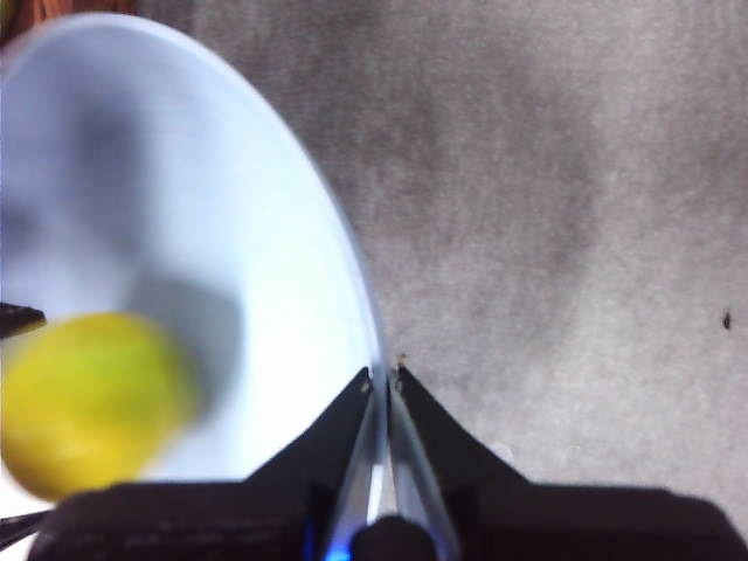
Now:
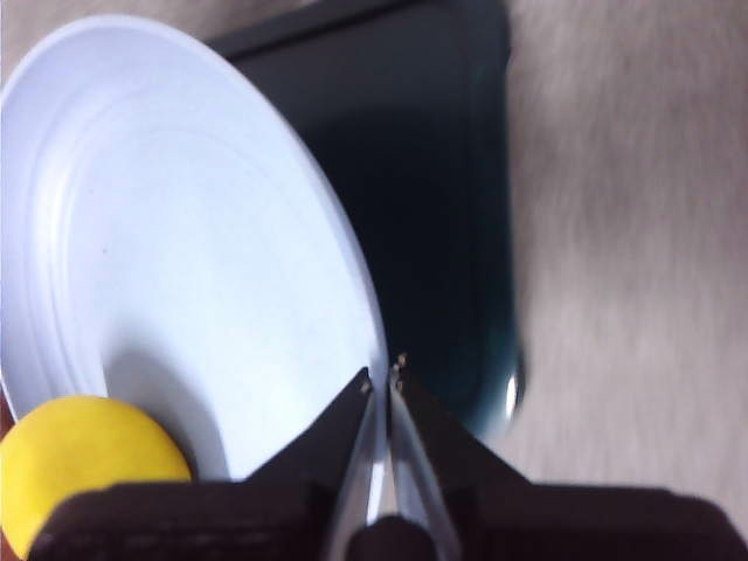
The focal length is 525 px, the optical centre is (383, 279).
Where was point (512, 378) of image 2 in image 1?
out of view
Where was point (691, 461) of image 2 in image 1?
out of view
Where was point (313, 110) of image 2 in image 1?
out of view
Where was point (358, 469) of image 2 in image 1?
on the gripper
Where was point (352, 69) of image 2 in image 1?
out of view
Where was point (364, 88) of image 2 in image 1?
out of view
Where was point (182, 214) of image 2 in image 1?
out of view
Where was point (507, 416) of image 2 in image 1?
out of view
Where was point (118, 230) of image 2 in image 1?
out of view
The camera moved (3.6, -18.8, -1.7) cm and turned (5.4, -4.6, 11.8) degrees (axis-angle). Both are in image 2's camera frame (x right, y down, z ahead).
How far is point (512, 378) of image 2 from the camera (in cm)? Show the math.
Same point in image 1: out of view, so can't triangulate
Depth by eye ≈ 18.1 cm
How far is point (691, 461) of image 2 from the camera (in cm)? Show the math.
Same point in image 1: out of view, so can't triangulate
Depth by eye ≈ 16.2 cm
